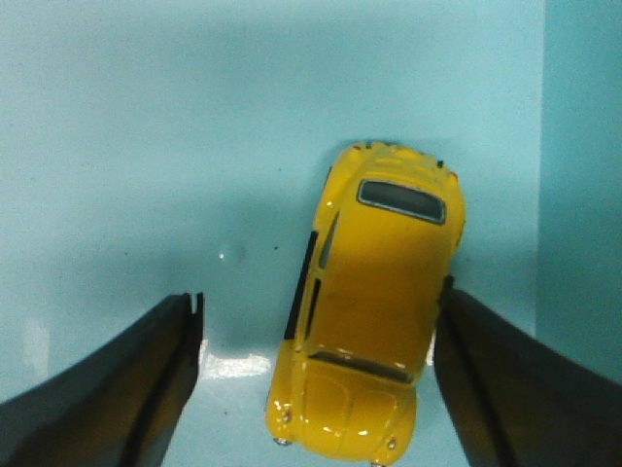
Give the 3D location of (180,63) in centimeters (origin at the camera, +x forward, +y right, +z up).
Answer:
(17.6, -4.8, 5.4)

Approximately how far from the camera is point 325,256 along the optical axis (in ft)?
0.487

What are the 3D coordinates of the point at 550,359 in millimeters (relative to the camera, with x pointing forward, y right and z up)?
(79, 39, -24)

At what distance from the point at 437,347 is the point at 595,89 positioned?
0.099 metres

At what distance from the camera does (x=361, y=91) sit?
0.177 m

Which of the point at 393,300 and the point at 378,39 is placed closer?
the point at 393,300

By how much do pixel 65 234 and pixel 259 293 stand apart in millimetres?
73

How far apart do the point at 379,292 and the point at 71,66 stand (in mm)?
137

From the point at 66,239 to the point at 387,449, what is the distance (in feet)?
0.427

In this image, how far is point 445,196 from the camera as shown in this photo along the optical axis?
0.476 ft

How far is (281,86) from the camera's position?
17.6 centimetres

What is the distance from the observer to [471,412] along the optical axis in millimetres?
98

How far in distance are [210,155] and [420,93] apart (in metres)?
0.081

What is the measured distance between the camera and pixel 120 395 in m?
0.077

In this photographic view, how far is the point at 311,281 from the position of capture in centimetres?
14.8

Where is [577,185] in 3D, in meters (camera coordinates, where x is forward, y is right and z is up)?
(0.157, 0.087, 0.009)

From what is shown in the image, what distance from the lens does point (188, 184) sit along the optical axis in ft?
0.575

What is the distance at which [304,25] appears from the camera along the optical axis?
6.96 inches

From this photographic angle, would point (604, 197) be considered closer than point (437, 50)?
Yes

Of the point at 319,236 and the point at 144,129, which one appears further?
the point at 144,129
